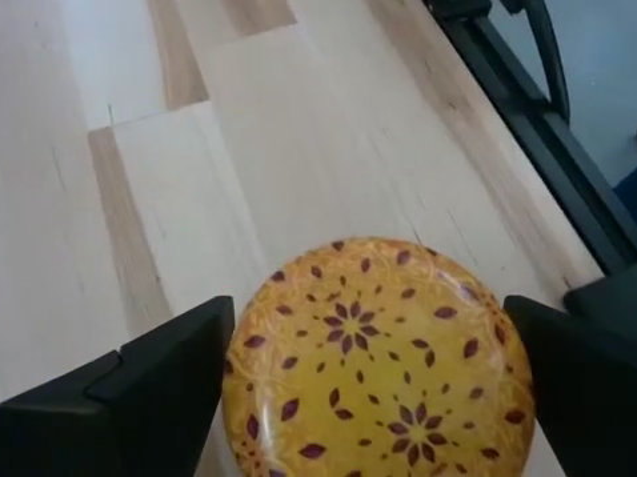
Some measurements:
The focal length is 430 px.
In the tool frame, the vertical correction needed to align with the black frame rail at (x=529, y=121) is 1.7in up.
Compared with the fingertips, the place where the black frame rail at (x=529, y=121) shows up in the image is higher.
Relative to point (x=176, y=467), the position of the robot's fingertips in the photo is higher.
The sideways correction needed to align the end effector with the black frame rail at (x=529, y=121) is 2.6in right.
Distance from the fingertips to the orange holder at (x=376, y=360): 1.0in.
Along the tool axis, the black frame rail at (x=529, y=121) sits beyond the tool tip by 2.9in.
